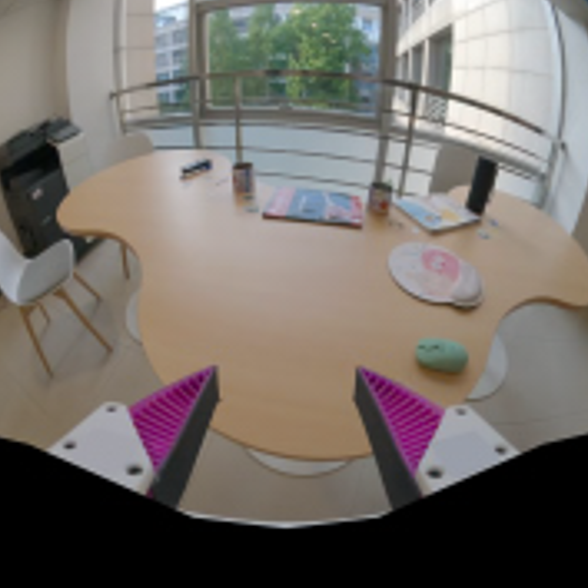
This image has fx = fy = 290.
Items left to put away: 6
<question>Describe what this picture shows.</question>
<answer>A two-fingered gripper with magenta ribbed pads faces a curvy wooden table holding a green mouse, a mouse pad, booklets, cans or cups and a dark cylinder, with a railing and a large window behind it.</answer>
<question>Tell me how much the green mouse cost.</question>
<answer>The photo doesn't show what the mouse cost, so I can't tell.</answer>
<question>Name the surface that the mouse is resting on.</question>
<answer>A light wooden table</answer>
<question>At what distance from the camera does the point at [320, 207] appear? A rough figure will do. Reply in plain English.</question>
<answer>About 827 millimetres from the camera.</answer>
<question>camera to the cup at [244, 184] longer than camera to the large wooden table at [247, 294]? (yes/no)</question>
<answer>Yes</answer>
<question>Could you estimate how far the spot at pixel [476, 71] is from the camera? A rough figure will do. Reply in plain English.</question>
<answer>That's 1406 millimetres.</answer>
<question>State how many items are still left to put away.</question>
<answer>6 items</answer>
